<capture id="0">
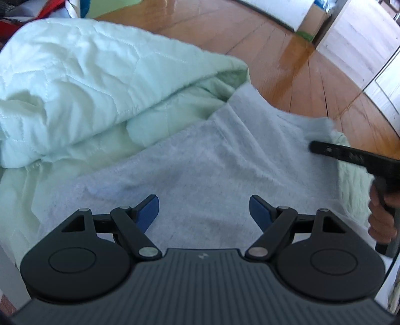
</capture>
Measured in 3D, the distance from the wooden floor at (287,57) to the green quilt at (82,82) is 26 in.
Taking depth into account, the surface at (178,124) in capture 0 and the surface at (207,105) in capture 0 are 2 in apart.
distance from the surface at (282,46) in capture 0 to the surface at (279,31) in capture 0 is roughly 10 in
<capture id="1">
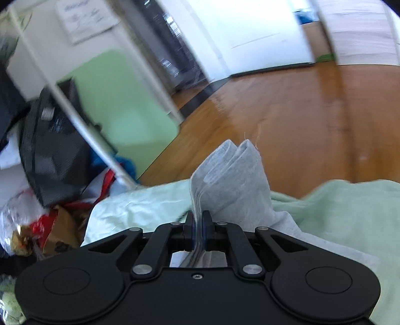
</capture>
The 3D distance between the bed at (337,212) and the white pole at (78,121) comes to 26 in.
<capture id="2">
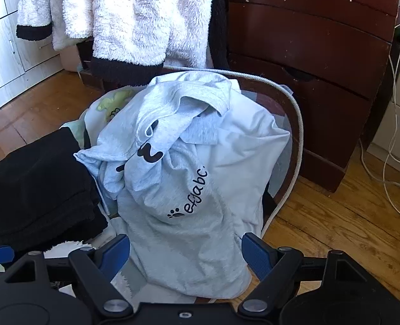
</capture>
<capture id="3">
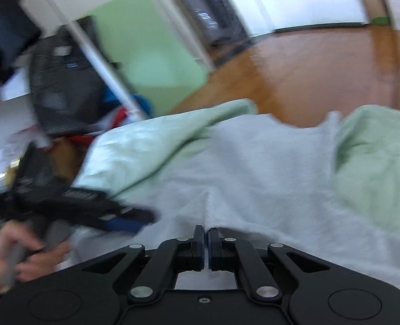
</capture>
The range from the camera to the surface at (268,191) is 8 in.
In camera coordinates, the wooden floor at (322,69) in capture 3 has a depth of 18 in.
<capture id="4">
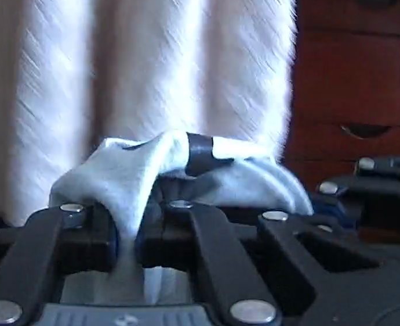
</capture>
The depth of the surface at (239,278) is 3 in.
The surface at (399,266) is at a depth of 3 in.
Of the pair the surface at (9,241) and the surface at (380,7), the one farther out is the surface at (380,7).
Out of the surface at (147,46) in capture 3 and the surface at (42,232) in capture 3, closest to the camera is the surface at (42,232) in capture 3.
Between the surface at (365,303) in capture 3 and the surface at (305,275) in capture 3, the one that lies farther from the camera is the surface at (305,275) in capture 3.
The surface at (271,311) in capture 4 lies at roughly 3 in from the camera.
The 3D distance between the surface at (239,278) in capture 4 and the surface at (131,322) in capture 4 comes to 1 in.
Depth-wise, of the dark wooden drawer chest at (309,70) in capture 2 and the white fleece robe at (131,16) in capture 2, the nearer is the white fleece robe.
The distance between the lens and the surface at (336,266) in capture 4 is 4 in.
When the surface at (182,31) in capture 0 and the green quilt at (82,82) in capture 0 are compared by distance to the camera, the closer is the green quilt at (82,82) in capture 0.
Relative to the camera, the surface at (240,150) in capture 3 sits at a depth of 10 in.
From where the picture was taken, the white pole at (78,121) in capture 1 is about 18 in away.
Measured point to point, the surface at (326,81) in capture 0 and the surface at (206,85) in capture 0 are 25 in apart.
